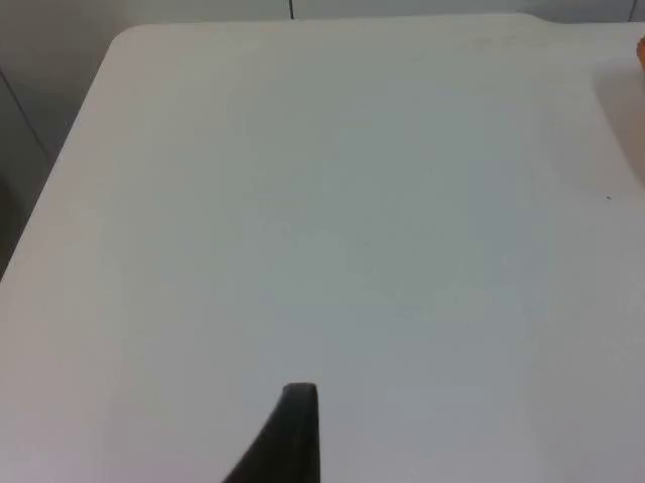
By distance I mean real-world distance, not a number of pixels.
The segment joining point (181, 23) and point (245, 23) has a length of 8 cm.
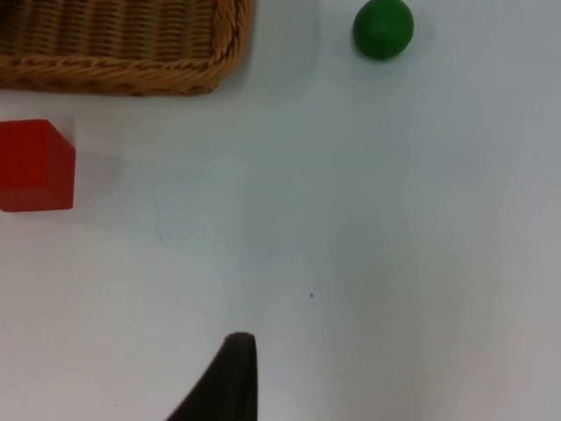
The segment joining point (522, 113) and point (99, 65) has a length of 30 cm.
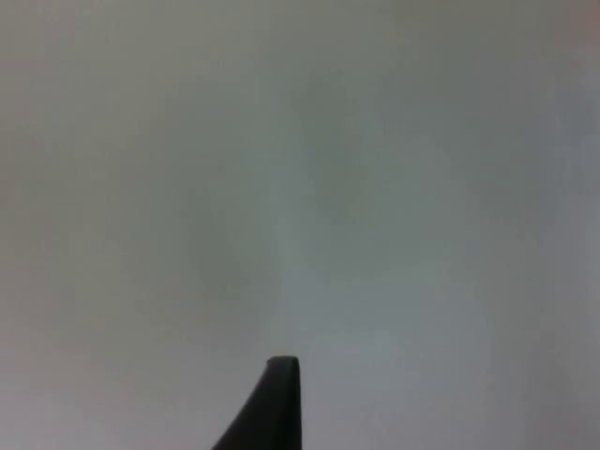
The segment joining point (439, 427) and point (53, 250) has a length of 22 cm.
